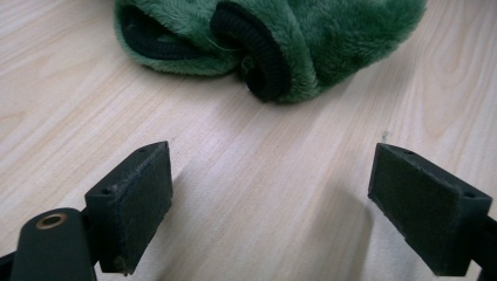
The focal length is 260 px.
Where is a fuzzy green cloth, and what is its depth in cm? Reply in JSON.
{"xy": [299, 43], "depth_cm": 10.0}
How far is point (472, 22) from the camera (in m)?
0.169
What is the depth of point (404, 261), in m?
0.096
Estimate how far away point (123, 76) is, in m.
0.131
